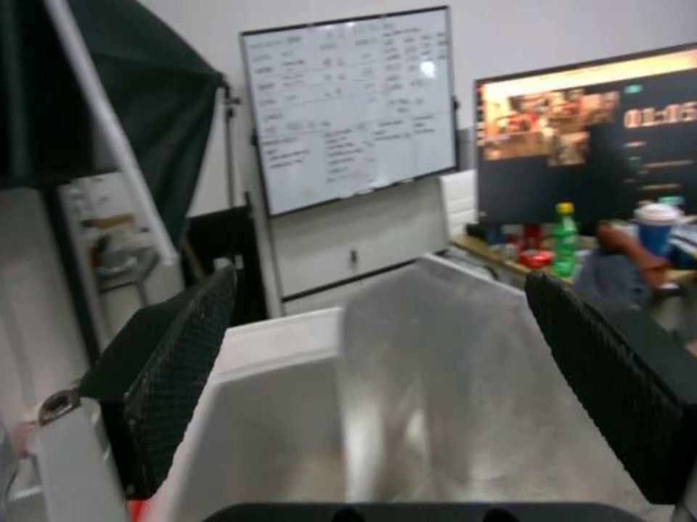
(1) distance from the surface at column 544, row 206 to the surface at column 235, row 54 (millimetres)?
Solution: 1954 millimetres
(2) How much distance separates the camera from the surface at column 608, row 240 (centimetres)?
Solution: 102.0 centimetres
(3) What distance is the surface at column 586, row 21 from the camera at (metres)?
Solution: 2.707 metres
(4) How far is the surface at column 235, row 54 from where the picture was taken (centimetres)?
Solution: 223.9 centimetres
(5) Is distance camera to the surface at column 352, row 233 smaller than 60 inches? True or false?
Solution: False
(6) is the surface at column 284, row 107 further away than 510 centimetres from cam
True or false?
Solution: False
